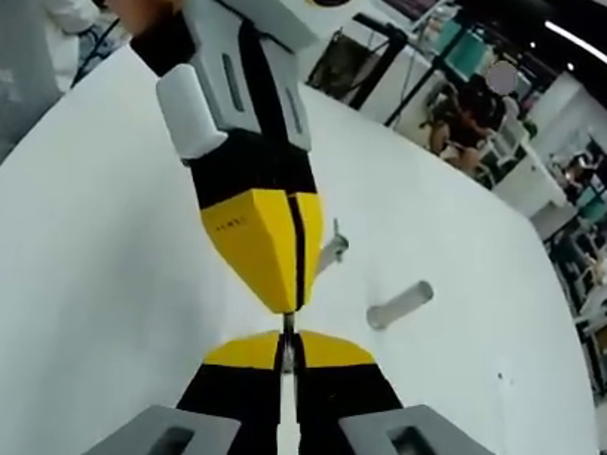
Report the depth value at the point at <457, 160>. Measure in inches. 83.6 inches
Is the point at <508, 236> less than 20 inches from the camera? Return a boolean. False
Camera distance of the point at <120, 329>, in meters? 0.169 meters
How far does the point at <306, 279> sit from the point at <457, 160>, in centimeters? 236.7 centimeters
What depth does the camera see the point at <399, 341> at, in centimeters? 28.5 centimeters
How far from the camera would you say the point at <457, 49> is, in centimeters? 141.4 centimeters
